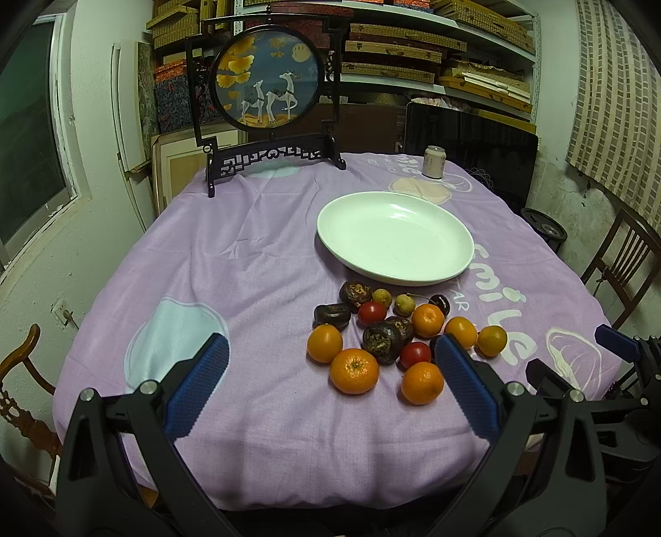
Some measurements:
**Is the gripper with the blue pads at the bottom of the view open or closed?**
The gripper is open, with its blue pads spread apart.

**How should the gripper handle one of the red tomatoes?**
Grip it gently around its sides so that it doesn't get squashed.

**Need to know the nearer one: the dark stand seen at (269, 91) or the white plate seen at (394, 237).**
white plate

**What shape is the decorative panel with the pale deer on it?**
Round, like a disc

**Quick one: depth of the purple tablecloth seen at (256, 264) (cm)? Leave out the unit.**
35.9

